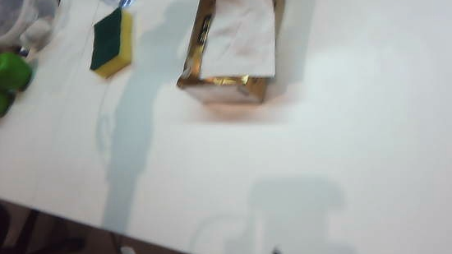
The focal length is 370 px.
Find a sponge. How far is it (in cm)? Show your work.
Location: (113, 31)
Opposite edges: (109, 75), (115, 10)
Span in the image = √((115 − 109)² + (75 − 10)²) = 65 px
Real span ≈ 11.7 cm
Distance = focal length × real span / span in the image = 370 × 11.7 / 65 = 66.6 cm
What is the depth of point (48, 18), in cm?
86.6
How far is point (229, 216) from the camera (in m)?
0.41
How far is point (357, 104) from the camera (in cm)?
36.7
